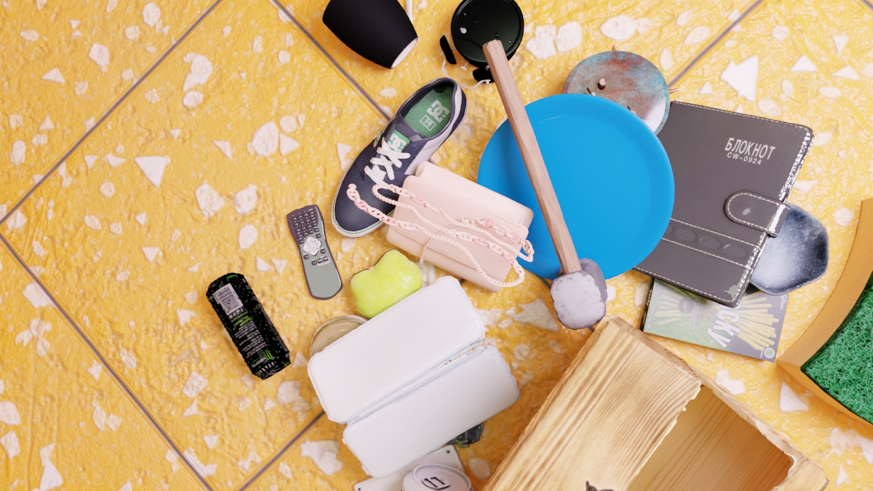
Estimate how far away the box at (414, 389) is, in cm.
72.0
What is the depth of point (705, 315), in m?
0.721
